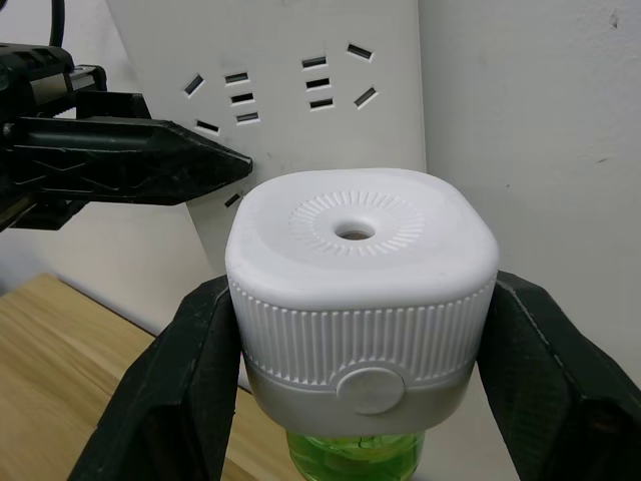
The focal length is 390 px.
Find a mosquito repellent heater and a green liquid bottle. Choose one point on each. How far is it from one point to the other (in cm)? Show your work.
Mosquito repellent heater: at (361, 291), depth ≈ 6.8 cm
Green liquid bottle: at (356, 456), depth ≈ 9.4 cm
Gap across the image ≈ 4.3 cm
Depth gap = 9.4 - 6.8 = 2.6 cm
Straight-line distance = √(gap across the image² + depth gap²) = √(4.3² + 2.6²) = 5.0 cm
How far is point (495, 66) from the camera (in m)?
0.155
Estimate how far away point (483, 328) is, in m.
0.082
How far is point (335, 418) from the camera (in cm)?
8.0
